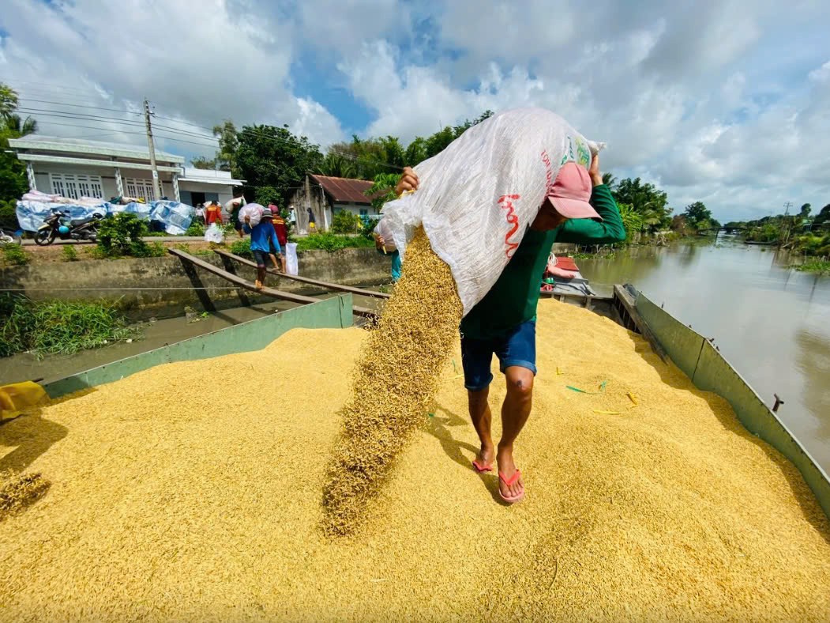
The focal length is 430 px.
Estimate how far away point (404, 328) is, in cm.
195.6
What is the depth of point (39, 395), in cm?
263.5
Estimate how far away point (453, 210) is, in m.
1.941
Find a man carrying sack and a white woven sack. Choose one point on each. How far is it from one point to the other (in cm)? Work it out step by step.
Man carrying sack: at (518, 310), depth ≈ 211.3 cm
White woven sack: at (486, 193), depth ≈ 191.0 cm
Offset in the image plane ≈ 55.9 cm
Depth offset = 211.3 - 191.0 = 20.3 cm
Distance = √(offset in the image plane² + depth offset²) = √(55.9² + 20.3²) = 59.5 cm
